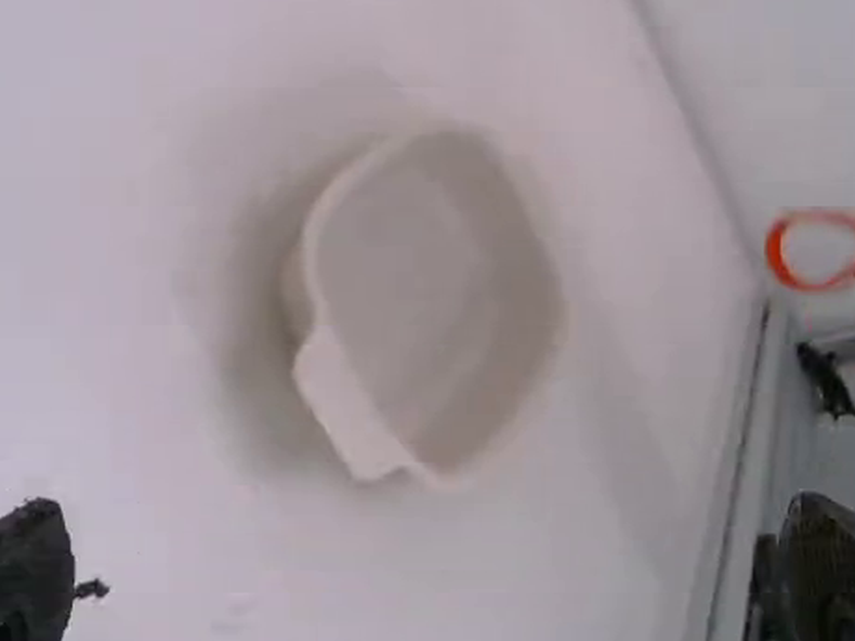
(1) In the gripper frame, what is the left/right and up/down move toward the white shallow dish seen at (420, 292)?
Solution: 0.2 cm to the left / 10.4 cm down
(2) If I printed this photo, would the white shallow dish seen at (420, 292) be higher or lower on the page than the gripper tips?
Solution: higher
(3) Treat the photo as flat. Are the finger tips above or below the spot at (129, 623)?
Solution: above
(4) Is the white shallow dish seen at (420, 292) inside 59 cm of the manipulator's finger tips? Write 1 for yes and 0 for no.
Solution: 1
